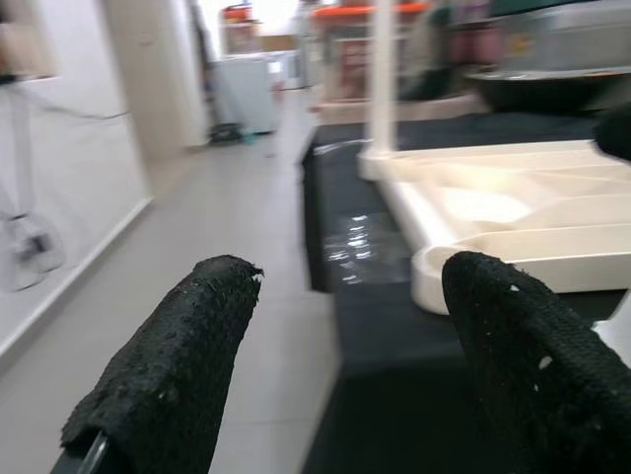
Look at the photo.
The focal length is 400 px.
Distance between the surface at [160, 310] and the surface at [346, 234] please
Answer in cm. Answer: Best guess: 35.9 centimeters.
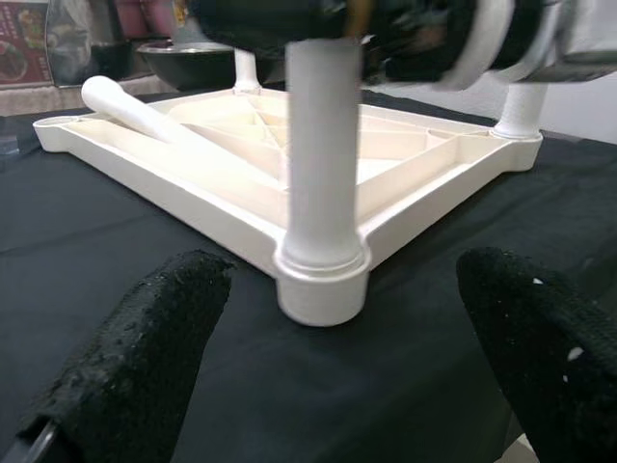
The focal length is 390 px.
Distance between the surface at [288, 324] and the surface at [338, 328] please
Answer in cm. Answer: Best guess: 2.8 centimeters.
